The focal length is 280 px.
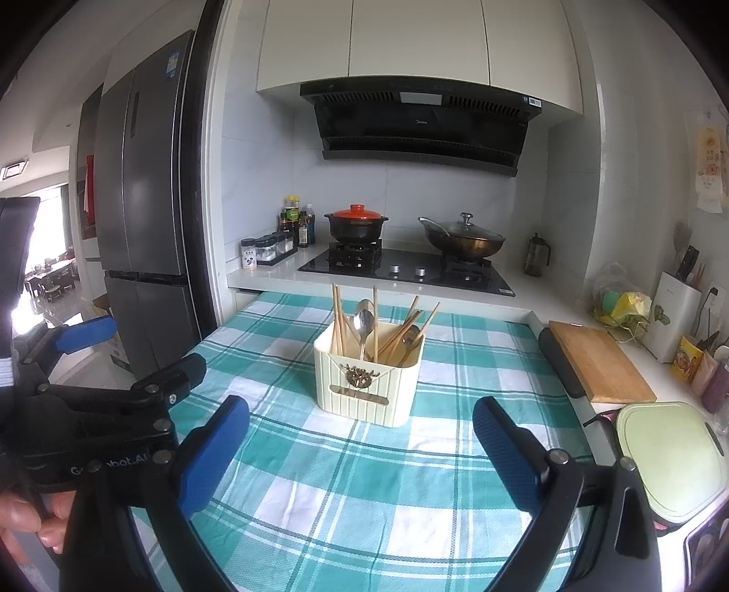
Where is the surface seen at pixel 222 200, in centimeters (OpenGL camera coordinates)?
(-47.3, 39.6, -82.4)

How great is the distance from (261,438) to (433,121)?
1194mm

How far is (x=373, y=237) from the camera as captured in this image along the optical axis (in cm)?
106.5

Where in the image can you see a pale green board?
(670, 460)

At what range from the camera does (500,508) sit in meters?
0.281

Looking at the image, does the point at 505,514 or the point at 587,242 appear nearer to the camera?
the point at 505,514

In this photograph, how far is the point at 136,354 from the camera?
50.16 inches

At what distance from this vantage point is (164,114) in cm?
64.7

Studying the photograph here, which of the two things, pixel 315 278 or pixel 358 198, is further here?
pixel 358 198

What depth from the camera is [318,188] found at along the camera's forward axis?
4.252 ft

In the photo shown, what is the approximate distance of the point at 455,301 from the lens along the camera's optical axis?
2.575 feet

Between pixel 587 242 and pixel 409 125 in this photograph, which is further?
pixel 409 125

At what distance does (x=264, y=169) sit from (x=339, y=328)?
2.992 ft

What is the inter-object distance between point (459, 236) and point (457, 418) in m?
0.637

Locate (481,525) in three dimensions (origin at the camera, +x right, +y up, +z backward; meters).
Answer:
(0.159, -0.274, -0.262)

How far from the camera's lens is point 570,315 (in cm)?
71.1

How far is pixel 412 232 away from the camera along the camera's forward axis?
50.89 inches

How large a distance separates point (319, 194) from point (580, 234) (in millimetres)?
1192
